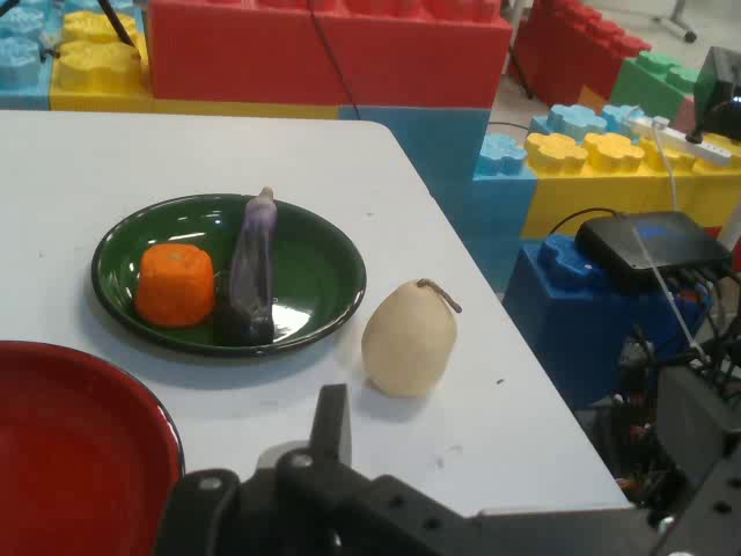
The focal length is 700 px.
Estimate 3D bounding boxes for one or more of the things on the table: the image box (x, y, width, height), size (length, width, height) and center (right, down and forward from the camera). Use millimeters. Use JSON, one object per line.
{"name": "beige pear", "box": [361, 279, 100, 118], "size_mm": [66, 43, 89], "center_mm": [29, 54, 525]}

